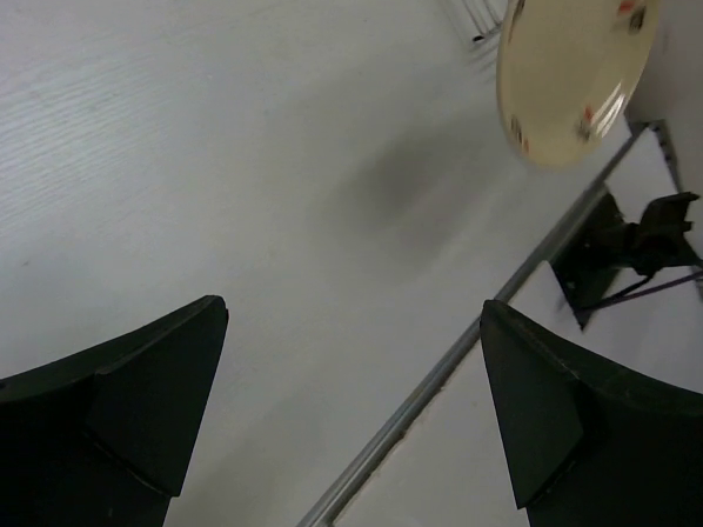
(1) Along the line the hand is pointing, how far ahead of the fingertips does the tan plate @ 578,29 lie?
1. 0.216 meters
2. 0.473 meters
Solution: 1.
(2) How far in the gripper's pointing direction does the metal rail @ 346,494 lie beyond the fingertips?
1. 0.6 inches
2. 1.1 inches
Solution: 1.
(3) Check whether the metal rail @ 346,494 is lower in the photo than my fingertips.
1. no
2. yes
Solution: 2.
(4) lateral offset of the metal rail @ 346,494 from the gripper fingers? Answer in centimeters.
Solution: left 1.4 centimeters
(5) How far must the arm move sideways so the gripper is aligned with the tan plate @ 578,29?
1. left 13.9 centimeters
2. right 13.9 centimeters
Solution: 2.
